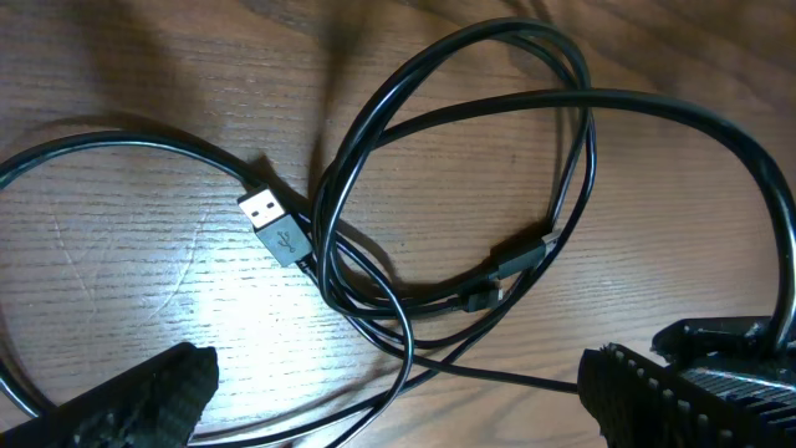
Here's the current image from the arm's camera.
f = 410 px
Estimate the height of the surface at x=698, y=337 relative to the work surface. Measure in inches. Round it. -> 4
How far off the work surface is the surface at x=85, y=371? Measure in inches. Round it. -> 0
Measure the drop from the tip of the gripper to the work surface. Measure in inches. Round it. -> 3
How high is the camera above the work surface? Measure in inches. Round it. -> 6
